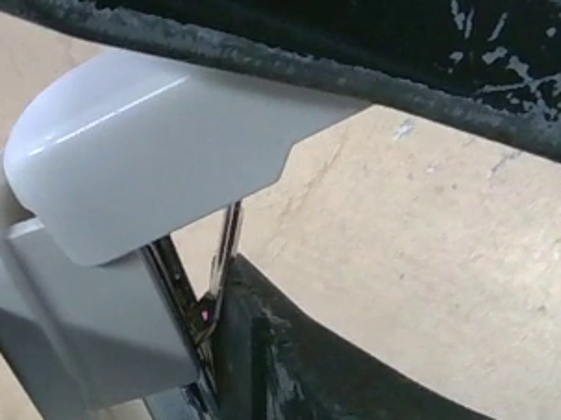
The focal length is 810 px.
I need to know: is the surface at (x=167, y=37) over 50 mm from the camera?
1. Yes
2. No
1
Is the surface at (x=421, y=256) or the surface at (x=437, y=37) the nearer one?
1. the surface at (x=437, y=37)
2. the surface at (x=421, y=256)
1
Is the surface at (x=302, y=300) nearer to the camera than the surface at (x=498, y=319), or the other way round?
1. the surface at (x=302, y=300)
2. the surface at (x=498, y=319)
2
So how far away from us is the surface at (x=448, y=285) in this picture?
1. 81 mm
2. 261 mm
3. 145 mm
2
What's the camera depth reading for the surface at (x=498, y=226)?
1. 140 mm
2. 262 mm
2
